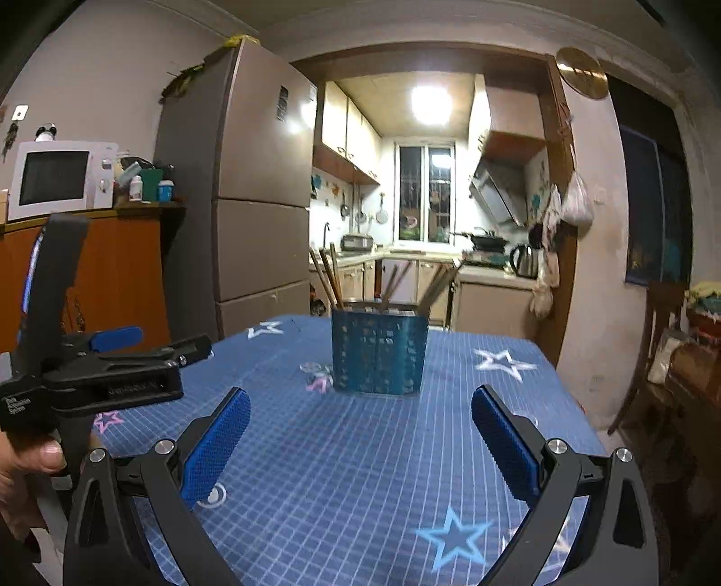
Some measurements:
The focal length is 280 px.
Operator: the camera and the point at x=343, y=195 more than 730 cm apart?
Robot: no
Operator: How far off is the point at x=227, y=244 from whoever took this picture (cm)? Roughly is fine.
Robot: 84 cm or so.
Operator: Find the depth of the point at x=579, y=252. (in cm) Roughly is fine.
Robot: 100 cm.
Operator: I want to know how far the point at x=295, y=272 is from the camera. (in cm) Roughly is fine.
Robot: 123 cm, roughly.
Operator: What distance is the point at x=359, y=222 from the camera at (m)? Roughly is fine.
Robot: Somewhere near 3.48 m.
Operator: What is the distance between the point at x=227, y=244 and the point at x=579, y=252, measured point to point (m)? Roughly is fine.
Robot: approx 1.51 m
